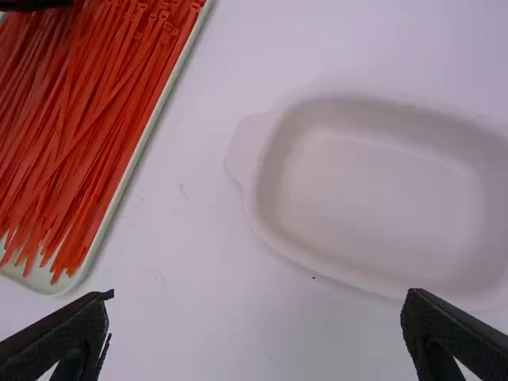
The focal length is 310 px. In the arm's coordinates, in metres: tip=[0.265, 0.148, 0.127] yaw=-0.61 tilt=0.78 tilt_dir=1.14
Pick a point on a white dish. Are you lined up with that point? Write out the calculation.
White dish: at (374, 199)
Spot straight below the gripper: (293, 298)
Gap right in the picture ≈ 0.070 m
Gap up in the picture ≈ 0.077 m
Picture right, in the arm's axes = (cos(yaw), sin(yaw)) = (cos(-0.61), sin(-0.61)) = (0.820, -0.573)
Picture up, in the arm's axes = (-sin(yaw), cos(yaw)) = (0.573, 0.820)
Move = gap right × picture right + gap up × picture up = 0.070 × (0.820, -0.573) + 0.077 × (0.573, 0.820) = (0.102, 0.023) m
Goal = tip + move = (0.265, 0.148) + (0.102, 0.023) = (0.367, 0.171) m
Length of the move = √(0.102² + 0.023²) = 0.105 m
Lined up (within 0.02 m)? 0.105 ≥ 0.02, so no
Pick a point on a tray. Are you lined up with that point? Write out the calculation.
Tray: at (113, 202)
Spot straight below the gripper: (293, 298)
Gap right in the picture ≈ -0.162 m
Gap up in the picture ≈ 0.085 m
Picture right, in the arm's axes = (cos(yaw), sin(yaw)) = (cos(-0.61), sin(-0.61)) = (0.820, -0.573)
Picture up, in the arm's axes = (-sin(yaw), cos(yaw)) = (0.573, 0.820)
Move = gap right × picture right + gap up × picture up = -0.162 × (0.820, -0.573) + 0.085 × (0.573, 0.820) = (-0.084, 0.163) m
Goal = tip + move = (0.265, 0.148) + (-0.084, 0.163) = (0.181, 0.311) m
Length of the move = √((-0.084)² + 0.163²) = 0.183 m
Lined up (within 0.02 m)? 0.183 ≥ 0.02, so no
